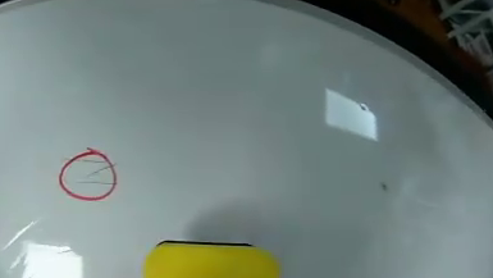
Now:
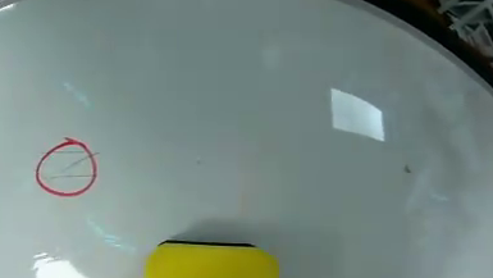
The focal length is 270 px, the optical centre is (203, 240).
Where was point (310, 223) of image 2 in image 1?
[305, 225]
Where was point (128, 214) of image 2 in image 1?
[146, 217]
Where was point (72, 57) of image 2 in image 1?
[86, 65]
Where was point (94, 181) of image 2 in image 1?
[114, 188]
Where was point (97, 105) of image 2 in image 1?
[115, 115]
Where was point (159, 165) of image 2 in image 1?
[174, 174]
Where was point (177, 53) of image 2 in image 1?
[188, 66]
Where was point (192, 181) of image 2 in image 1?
[203, 188]
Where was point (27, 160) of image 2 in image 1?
[48, 166]
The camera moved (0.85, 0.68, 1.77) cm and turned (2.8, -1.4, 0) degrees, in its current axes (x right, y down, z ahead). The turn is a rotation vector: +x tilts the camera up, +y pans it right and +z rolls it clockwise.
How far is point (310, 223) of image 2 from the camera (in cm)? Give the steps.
Same point in image 1: (305, 225)
Lens distortion: too large to triangulate
Depth ≈ 12.2 cm
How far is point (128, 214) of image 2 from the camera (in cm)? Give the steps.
Same point in image 1: (146, 217)
Lens distortion: small
Corrected for the turn = (146, 217) rotated by (-2.8, 1.4, 0) degrees = (153, 230)
Disparity in x = 153 - 128 = 25 px
Pixels from centre = 153 - 203 = -50 px
Depth = (focal length * move right - pixels from centre * move ahead) / disparity = (270 * 0.85 - (-50) * 1.77) / 25 = (229.5 - (-88.5)) / 25 = 318 / 25 = 12.7 cm
